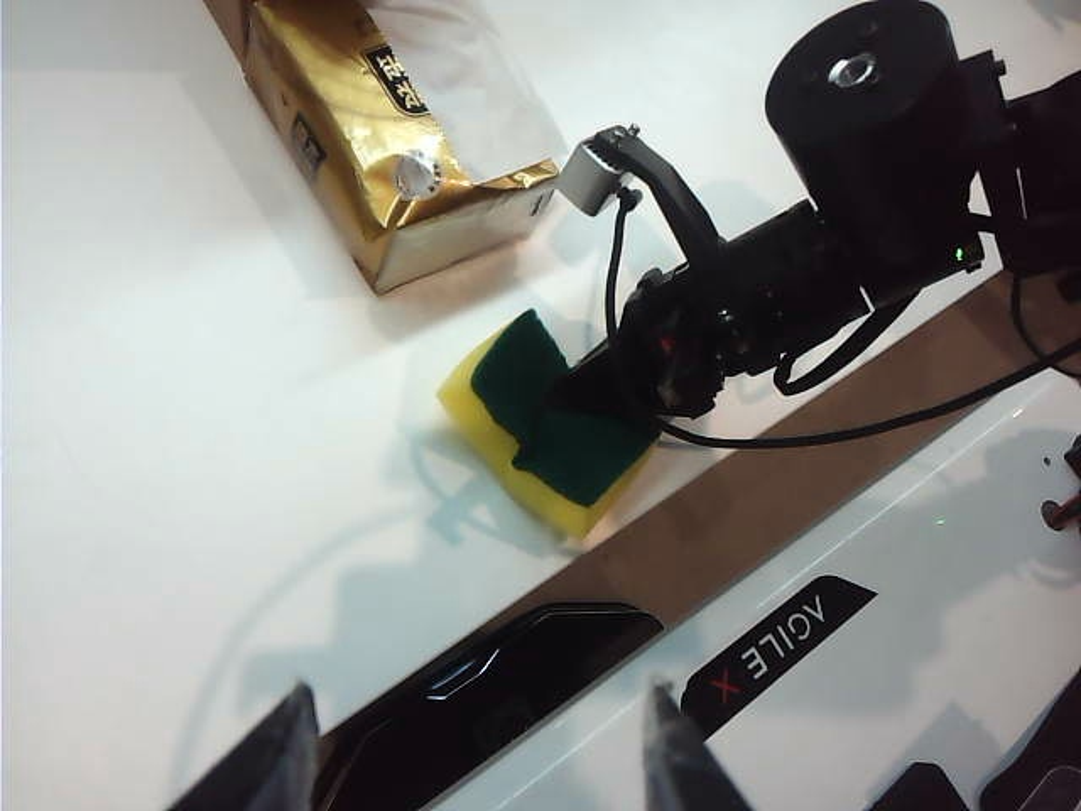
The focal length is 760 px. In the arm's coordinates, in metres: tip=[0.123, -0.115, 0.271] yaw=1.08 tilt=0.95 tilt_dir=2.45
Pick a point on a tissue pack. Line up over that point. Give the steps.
Tissue pack: pixel (387, 154)
Spot straight below the gripper: (359, 736)
Gap right in the image ≈ -0.021 m (measured in the arm's xy plane; from this camera angle, the point appears right of the landing spot)
Gap up in the image ≈ 0.241 m
Image right, in the arm's axes = (cos(yaw), sin(yaw)) = (cos(1.08), sin(1.08)) = (0.471, 0.882)
Image up, in the arm's axes = (-sin(yaw), cos(yaw)) = (-0.882, 0.471)
Move = gap right × image right + gap up × image up = -0.021 × (0.471, 0.882) + 0.241 × (-0.882, 0.471) = (-0.222, 0.095) m
New position = tip + move = (0.123, -0.115) + (-0.222, 0.095) = (-0.099, -0.020) m
Length of the move = √((-0.222)² + 0.095²) = 0.241 m
Lined up already (within 0.02 m)? 0.241 ≥ 0.02, so no
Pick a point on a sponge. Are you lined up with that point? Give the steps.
Sponge: pixel (558, 431)
Spot straight below the gripper: (359, 736)
Gap right in the image ≈ 0.075 m
Gap up in the image ≈ 0.134 m
Image right, in the arm's axes = (cos(yaw), sin(yaw)) = (cos(1.08), sin(1.08)) = (0.471, 0.882)
Image up, in the arm's axes = (-sin(yaw), cos(yaw)) = (-0.882, 0.471)
Move = gap right × image right + gap up × image up = 0.075 × (0.471, 0.882) + 0.134 × (-0.882, 0.471) = (-0.083, 0.129) m
New position = tip + move = (0.123, -0.115) + (-0.083, 0.129) = (0.040, 0.014) m
Length of the move = √((-0.083)² + 0.129²) = 0.153 m
Lined up (within 0.02 m)? 0.153 ≥ 0.02, so no
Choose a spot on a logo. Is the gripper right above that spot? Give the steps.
Logo: pixel (794, 634)
Spot straight below the gripper: (359, 736)
Gap right in the image ≈ 0.218 m
Gap up in the image ≈ 0.053 m
Image right, in the arm's axes = (cos(yaw), sin(yaw)) = (cos(1.08), sin(1.08)) = (0.471, 0.882)
Image up, in the arm's axes = (-sin(yaw), cos(yaw)) = (-0.882, 0.471)
Move = gap right × image right + gap up × image up = 0.218 × (0.471, 0.882) + 0.053 × (-0.882, 0.471) = (0.056, 0.217) m
New position = tip + move = (0.123, -0.115) + (0.056, 0.217) = (0.179, 0.102) m
Length of the move = √(0.056² + 0.217²) = 0.224 m
Lined up (within 0.02 m)? 0.224 ≥ 0.02, so no
